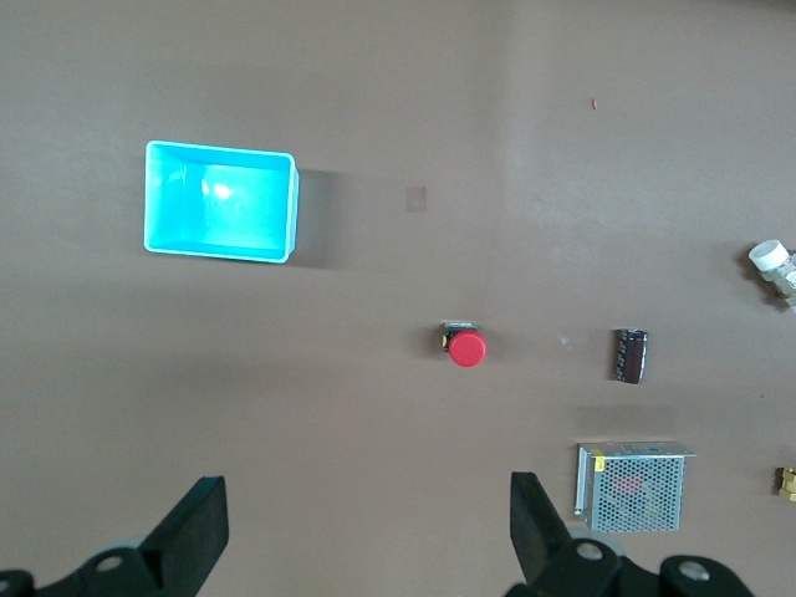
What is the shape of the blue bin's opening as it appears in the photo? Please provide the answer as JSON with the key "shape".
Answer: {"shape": "rectangle"}
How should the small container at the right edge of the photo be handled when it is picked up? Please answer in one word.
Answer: Gently
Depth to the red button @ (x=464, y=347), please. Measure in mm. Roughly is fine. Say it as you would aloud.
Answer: Five hundred five millimetres.
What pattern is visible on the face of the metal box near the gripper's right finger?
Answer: The face is covered with a regular pattern of small perforated holes.
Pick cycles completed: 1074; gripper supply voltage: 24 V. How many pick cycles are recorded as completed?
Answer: The record shows 1074 completed pick cycles.
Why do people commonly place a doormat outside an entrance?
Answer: A doormat allows people to wipe dirt and moisture from their shoes before entering.
